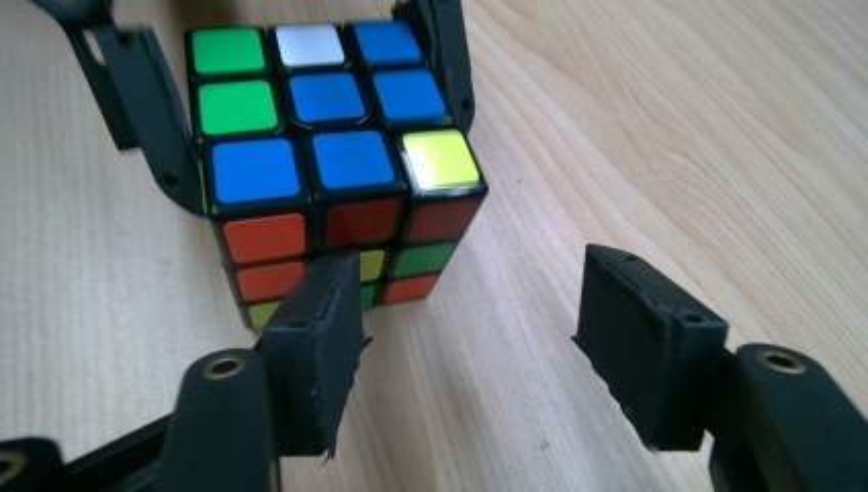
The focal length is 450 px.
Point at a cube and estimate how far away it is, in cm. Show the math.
Location: (328, 154)
Edge pixels: (205, 183), (465, 135)
Apparent size = sqrt((465 - 205)^2 + (183 - 135)^2) = 264 px
Actual size: about 5.0 cm
Distance = focal length * actual size / apparent size = 450 * 5.0 / 264 = 8.5 cm
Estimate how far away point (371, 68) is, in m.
0.107
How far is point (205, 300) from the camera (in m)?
0.128
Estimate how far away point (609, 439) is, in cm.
13.3
